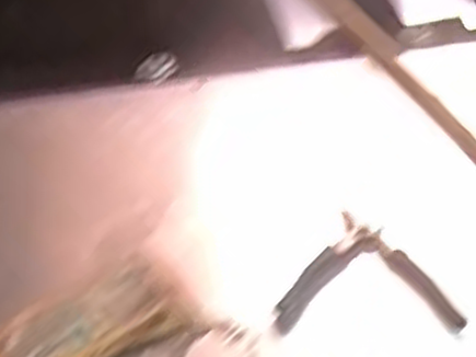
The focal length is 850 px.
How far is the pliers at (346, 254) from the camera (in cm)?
88.9
